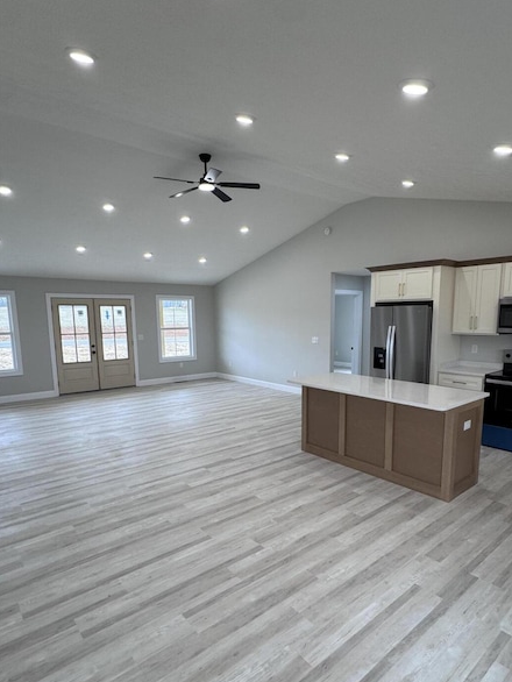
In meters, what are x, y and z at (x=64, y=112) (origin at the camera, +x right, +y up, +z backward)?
(-1.65, 1.96, -3.85)

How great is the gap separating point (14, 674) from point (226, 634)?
0.99 m

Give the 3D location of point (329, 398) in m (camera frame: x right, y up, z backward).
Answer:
(0.82, -0.66, -4.47)

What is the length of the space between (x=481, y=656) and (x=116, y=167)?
5.52 m

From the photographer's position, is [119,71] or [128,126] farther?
[128,126]

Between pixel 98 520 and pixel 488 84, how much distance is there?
374cm

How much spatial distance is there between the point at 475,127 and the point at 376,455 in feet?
9.30

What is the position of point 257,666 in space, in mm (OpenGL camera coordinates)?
(9, -1530, -1792)

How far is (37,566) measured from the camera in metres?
2.66

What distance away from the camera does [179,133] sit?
3909mm

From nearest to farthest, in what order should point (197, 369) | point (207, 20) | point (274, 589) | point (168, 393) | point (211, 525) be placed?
point (207, 20)
point (274, 589)
point (211, 525)
point (168, 393)
point (197, 369)

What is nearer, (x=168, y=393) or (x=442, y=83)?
(x=442, y=83)

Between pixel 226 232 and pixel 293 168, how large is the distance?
10.2ft

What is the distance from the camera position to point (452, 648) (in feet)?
6.05

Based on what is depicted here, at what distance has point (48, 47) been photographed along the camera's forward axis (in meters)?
2.30

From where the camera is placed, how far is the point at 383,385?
13.8 feet

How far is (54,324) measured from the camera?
27.9 feet

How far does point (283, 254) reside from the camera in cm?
847

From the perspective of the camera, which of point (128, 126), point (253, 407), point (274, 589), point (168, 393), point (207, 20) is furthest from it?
point (168, 393)

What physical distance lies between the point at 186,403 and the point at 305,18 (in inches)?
260

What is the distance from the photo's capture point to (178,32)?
1.97 m

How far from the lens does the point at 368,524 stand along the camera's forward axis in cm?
303
